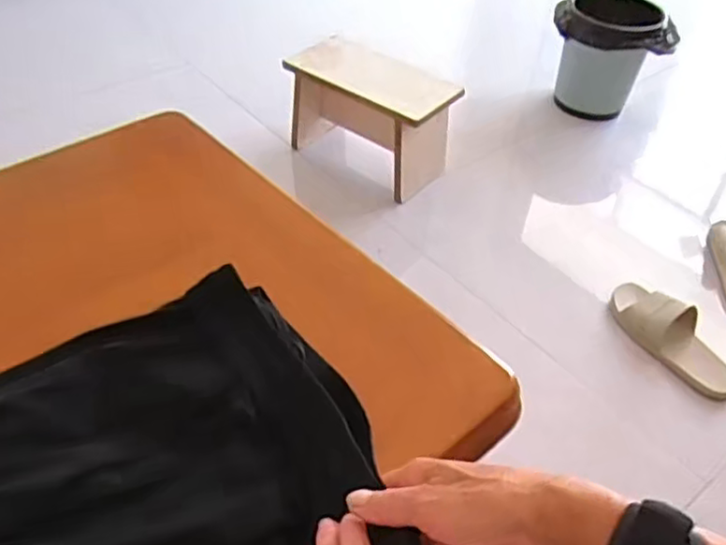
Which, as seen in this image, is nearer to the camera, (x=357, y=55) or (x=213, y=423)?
(x=213, y=423)

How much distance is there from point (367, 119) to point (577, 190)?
0.706 meters

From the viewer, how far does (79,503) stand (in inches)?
17.40

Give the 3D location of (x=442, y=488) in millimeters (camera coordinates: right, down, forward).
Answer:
(42, 112, 348)

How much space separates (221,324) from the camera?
54.6cm

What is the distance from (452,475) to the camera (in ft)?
1.162

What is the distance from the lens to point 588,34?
149.7cm

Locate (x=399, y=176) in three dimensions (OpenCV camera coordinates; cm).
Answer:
(7.4, -19.1, 132.9)

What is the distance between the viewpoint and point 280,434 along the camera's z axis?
0.484 m

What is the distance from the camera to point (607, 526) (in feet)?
1.040

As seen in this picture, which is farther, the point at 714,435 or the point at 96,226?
the point at 714,435

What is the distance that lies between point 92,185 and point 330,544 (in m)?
0.441

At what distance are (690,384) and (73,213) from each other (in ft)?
3.213

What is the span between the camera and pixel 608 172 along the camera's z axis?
1769mm

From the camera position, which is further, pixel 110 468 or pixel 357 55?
pixel 357 55

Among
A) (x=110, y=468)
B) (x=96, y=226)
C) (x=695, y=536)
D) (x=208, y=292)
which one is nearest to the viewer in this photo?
(x=695, y=536)

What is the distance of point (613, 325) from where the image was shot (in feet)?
3.853

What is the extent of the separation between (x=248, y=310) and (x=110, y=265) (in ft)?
0.545

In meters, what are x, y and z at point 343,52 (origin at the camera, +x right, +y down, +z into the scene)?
(-0.041, -0.464, 1.414)

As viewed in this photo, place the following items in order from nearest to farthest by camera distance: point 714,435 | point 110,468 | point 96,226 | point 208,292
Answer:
point 110,468 < point 208,292 < point 96,226 < point 714,435

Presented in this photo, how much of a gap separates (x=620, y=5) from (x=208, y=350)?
1.432 metres

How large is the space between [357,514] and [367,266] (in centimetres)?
29.2

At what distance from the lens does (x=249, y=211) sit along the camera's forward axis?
67.2 cm
